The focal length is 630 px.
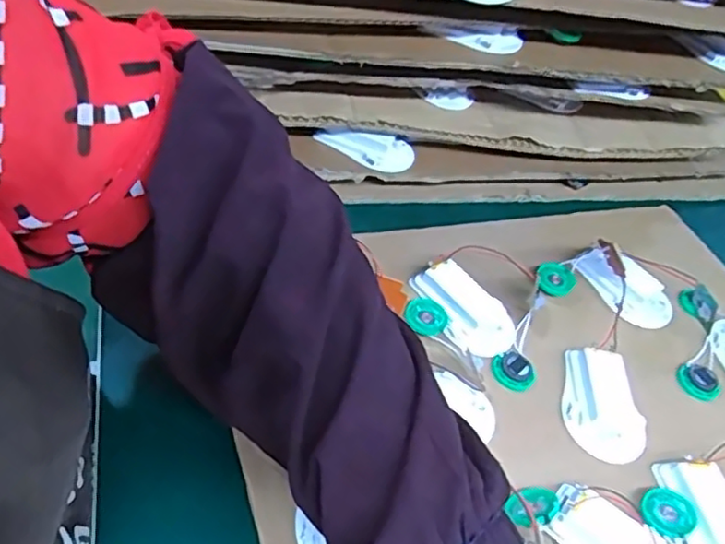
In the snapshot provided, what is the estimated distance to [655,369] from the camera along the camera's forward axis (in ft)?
1.49

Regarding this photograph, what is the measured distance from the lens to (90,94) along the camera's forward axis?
21.4 cm

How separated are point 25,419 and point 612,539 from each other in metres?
0.29

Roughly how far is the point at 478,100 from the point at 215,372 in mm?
368

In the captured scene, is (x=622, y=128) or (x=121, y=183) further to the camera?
(x=622, y=128)

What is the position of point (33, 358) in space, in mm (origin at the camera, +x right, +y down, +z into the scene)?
(-114, 30, 212)

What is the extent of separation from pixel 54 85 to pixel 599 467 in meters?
0.35

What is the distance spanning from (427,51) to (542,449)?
278 mm

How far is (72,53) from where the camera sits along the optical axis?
0.692 ft

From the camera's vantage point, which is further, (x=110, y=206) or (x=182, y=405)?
(x=182, y=405)

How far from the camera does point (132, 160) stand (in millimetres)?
228

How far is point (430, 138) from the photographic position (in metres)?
0.51

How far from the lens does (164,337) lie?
0.26 m

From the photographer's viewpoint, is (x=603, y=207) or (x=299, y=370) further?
(x=603, y=207)

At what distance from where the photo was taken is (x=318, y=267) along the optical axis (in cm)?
24.5

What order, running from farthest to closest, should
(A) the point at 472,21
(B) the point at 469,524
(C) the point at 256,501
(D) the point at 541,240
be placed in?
(D) the point at 541,240 > (A) the point at 472,21 > (C) the point at 256,501 > (B) the point at 469,524

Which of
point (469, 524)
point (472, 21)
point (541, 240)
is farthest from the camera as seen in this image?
point (541, 240)

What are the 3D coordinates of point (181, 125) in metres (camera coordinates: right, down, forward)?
(-0.068, -0.054, 0.236)

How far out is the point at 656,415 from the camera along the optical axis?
426mm

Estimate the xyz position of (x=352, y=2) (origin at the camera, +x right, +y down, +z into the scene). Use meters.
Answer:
(-0.007, -0.169, 0.408)

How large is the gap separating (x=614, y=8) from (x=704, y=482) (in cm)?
30.7

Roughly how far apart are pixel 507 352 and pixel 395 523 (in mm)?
229

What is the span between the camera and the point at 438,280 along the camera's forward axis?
444mm
